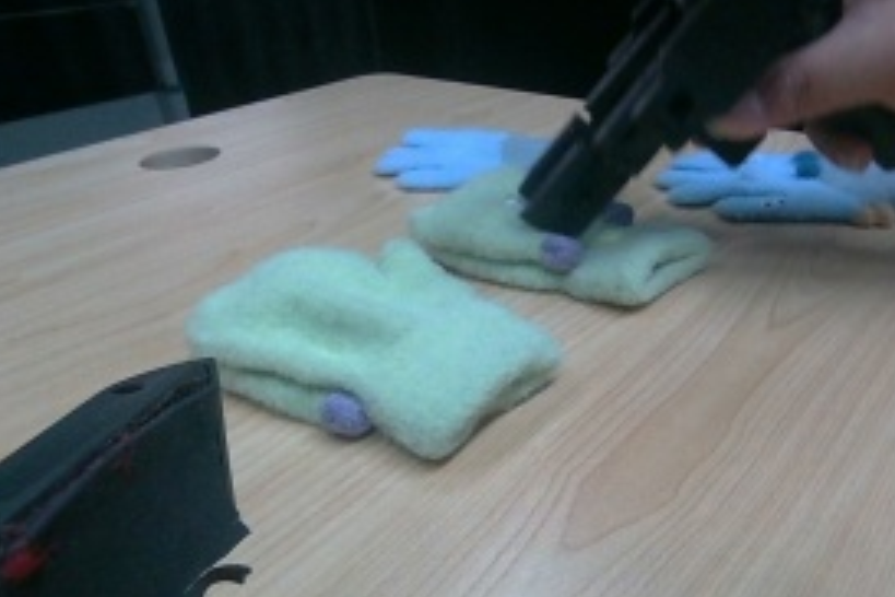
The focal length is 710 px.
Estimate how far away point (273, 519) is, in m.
0.184
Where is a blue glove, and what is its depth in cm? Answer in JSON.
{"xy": [788, 188], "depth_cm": 34.4}
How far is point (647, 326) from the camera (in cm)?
26.0
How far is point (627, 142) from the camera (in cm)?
24.4
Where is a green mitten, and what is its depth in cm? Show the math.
Location: (358, 342)
Edge pixels: (242, 282), (519, 401)
Apparent span = √((519 - 242)² + (401 - 282)²) = 301 px
True span ≈ 10.0 cm
Distance = focal length × true span / apparent span = 710 × 10.0 / 301 = 23.6 cm
